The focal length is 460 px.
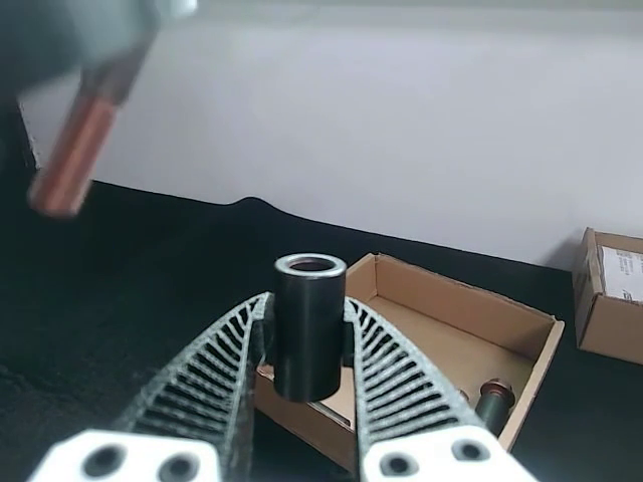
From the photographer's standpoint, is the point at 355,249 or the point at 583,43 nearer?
the point at 583,43

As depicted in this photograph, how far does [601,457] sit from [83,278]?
0.426 metres

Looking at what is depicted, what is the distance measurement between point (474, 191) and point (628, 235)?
0.133 m

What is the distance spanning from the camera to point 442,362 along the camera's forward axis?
0.327 meters

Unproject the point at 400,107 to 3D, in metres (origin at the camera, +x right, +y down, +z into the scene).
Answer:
(0.078, -0.119, 0.429)

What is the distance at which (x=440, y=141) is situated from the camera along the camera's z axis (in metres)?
0.429

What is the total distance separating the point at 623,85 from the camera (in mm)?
355

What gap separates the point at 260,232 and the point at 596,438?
35.1cm

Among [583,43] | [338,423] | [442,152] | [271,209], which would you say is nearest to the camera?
[338,423]

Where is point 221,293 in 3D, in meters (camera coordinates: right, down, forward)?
(-0.085, 0.053, 0.406)

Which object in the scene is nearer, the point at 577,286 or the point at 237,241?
the point at 577,286

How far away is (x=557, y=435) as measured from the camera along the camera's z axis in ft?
0.906

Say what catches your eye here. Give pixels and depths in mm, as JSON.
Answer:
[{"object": "upright sleeve", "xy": [309, 325], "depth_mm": 118}]

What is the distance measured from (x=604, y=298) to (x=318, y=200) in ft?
0.953

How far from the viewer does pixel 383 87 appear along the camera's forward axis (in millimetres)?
427

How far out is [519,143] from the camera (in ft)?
1.320

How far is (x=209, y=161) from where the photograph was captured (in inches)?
21.52

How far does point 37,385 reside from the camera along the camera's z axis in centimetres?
31.2
